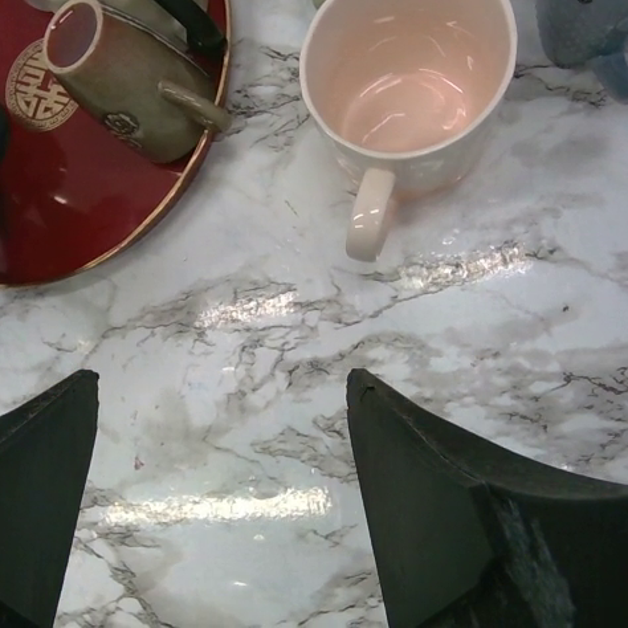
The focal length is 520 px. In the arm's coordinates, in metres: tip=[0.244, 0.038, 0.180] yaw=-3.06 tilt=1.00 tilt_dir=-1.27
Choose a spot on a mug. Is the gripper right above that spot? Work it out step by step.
Mug: pixel (130, 78)
Spot straight below the gripper: (323, 370)
Gap right in the image ≈ -0.082 m
Gap up in the image ≈ 0.152 m
Image right, in the arm's axes = (cos(yaw), sin(yaw)) = (cos(-3.06), sin(-3.06)) = (-0.997, -0.082)
Image up, in the arm's axes = (-sin(yaw), cos(yaw)) = (0.082, -0.997)
Move = gap right × image right + gap up × image up = -0.082 × (-0.997, -0.082) + 0.152 × (0.082, -0.997) = (0.094, -0.145) m
Target = tip + move = (0.244, 0.038) + (0.094, -0.145) = (0.338, -0.107) m
Distance to move = √(0.094² + (-0.145)²) = 0.173 m
Lined up (within 0.02 m)? 0.173 ≥ 0.02, so no
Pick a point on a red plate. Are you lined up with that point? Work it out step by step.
Red plate: pixel (81, 196)
Spot straight below the gripper: (323, 370)
Gap right in the image ≈ -0.164 m
Gap up in the image ≈ 0.121 m
Image right, in the arm's axes = (cos(yaw), sin(yaw)) = (cos(-3.06), sin(-3.06)) = (-0.997, -0.082)
Image up, in the arm's axes = (-sin(yaw), cos(yaw)) = (0.082, -0.997)
Move = gap right × image right + gap up × image up = -0.164 × (-0.997, -0.082) + 0.121 × (0.082, -0.997) = (0.173, -0.107) m
Target = tip + move = (0.244, 0.038) + (0.173, -0.107) = (0.417, -0.069) m
Distance to move = √(0.173² + (-0.107)²) = 0.203 m
Lined up (within 0.02 m)? 0.203 ≥ 0.02, so no
